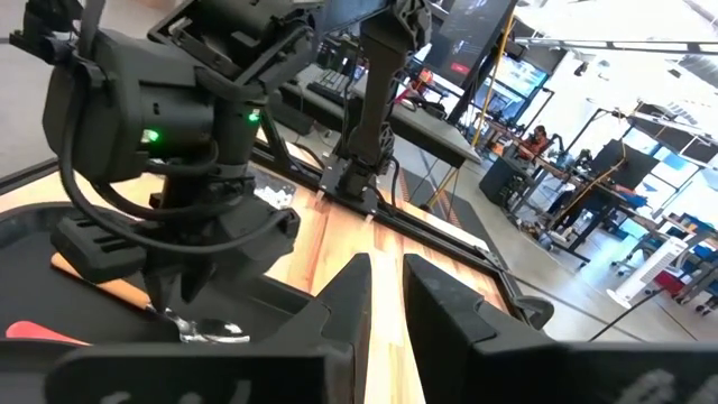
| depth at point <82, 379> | 0.03 metres |
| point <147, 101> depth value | 0.19 metres |
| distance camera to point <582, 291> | 3.75 metres |
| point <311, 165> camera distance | 0.77 metres |
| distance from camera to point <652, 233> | 4.30 metres |
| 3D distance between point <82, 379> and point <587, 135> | 6.07 metres |
